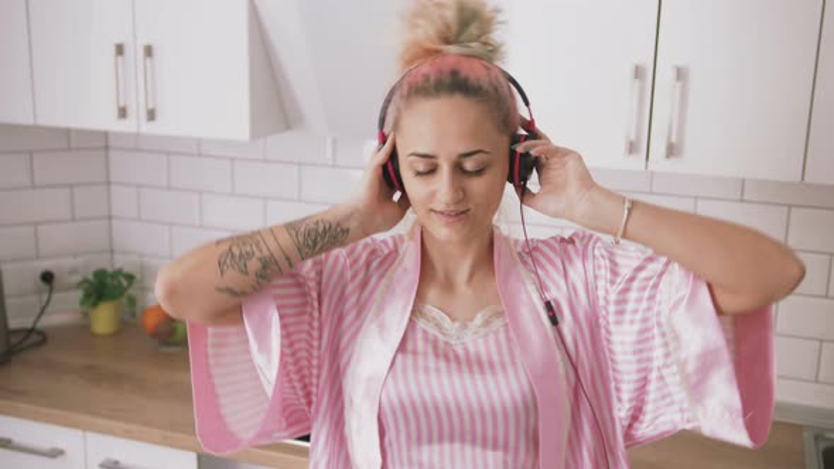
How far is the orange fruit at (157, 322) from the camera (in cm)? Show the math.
Edge pixels: (143, 309), (163, 330)
True size ≈ 7.9 cm
Size in pixels = √((163 - 143)² + (330 - 309)²) = 29 px
Focal length ≈ 830 px
Distance from the camera = focal length × true size / size in pixels = 830 × 7.9 / 29 = 226.1 cm
